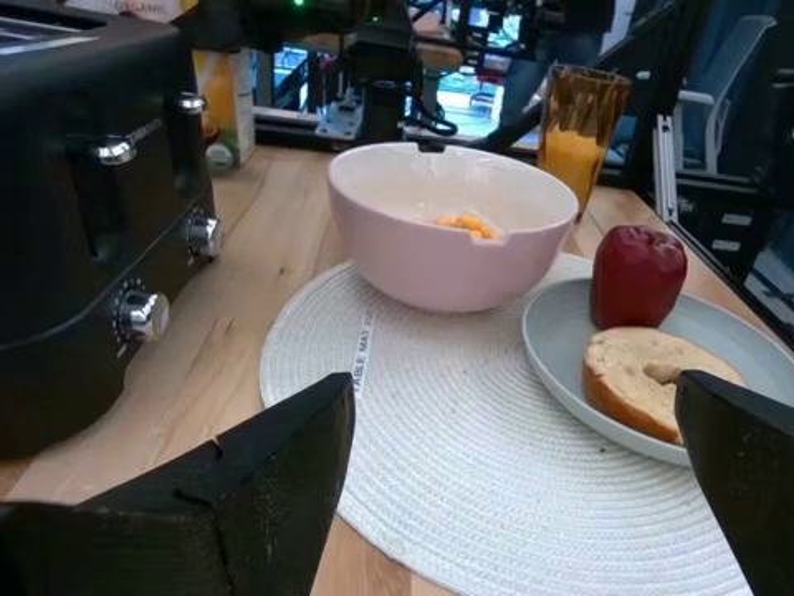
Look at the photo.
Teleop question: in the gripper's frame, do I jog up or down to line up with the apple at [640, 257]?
down
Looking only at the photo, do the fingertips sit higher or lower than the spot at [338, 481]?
higher
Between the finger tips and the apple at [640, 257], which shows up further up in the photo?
the apple at [640, 257]
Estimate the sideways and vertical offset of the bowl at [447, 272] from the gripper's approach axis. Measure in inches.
left: 1.0 in and down: 1.7 in
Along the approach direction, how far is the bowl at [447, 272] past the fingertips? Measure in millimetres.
231 mm
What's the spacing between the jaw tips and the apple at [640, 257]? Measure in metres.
0.285 m
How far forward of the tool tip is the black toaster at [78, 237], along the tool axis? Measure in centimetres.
13.8 cm
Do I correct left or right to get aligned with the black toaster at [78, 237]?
left
